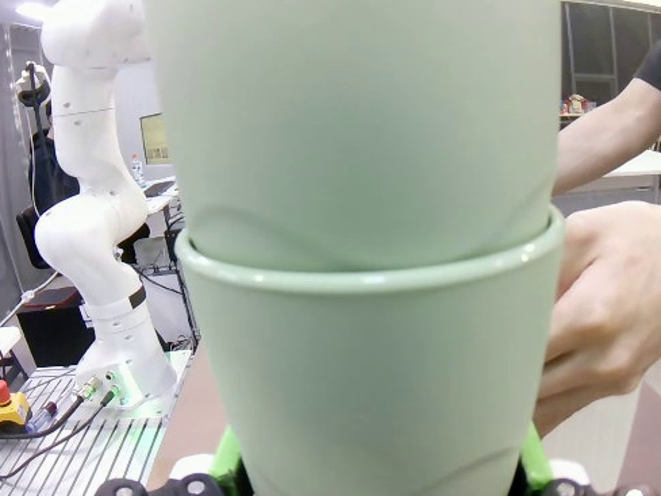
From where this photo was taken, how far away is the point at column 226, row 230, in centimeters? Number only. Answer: 7.2
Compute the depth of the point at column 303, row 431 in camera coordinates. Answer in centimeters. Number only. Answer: 7.7
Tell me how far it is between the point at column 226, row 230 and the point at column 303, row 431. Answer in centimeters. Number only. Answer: 3.6
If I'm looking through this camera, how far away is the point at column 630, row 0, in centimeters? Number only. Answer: 490.9
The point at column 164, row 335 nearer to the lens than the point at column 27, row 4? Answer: Yes.
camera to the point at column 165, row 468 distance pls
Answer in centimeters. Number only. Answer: 48.7
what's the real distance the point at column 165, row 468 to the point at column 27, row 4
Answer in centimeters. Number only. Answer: 470.4
